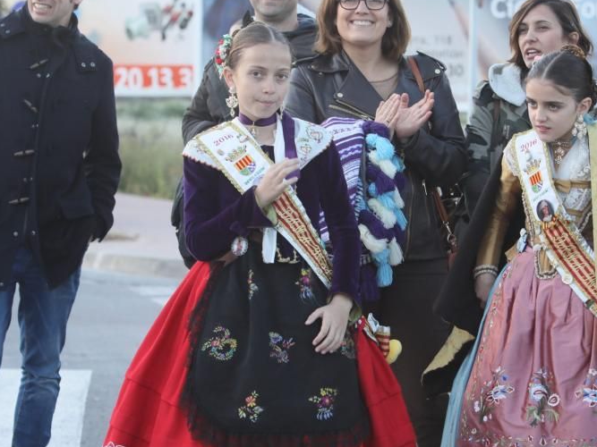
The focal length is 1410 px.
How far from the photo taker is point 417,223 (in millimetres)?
5259

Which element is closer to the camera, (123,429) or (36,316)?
(123,429)

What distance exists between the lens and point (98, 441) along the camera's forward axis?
7.12 metres

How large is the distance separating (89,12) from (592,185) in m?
26.7

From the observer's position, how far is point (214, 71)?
5.78 meters

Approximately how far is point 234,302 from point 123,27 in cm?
2635

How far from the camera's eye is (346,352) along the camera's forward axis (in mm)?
4491

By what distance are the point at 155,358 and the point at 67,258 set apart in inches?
44.5

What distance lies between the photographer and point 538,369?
462 centimetres

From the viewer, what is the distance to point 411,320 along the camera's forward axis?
5.28 m

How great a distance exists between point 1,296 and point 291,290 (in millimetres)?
1477

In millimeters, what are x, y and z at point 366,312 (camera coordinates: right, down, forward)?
(246, 322, 5092)

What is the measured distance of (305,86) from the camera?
5.33 meters

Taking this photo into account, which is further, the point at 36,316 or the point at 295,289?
the point at 36,316

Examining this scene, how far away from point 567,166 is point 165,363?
1.50 metres

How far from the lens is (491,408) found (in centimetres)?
466

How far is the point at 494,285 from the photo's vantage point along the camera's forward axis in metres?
4.92

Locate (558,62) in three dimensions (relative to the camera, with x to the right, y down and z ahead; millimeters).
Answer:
(870, -542, 4691)

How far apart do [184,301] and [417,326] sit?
3.56ft

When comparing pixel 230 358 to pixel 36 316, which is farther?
pixel 36 316

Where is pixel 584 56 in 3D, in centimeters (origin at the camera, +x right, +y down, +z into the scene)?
(103, -60, 505)
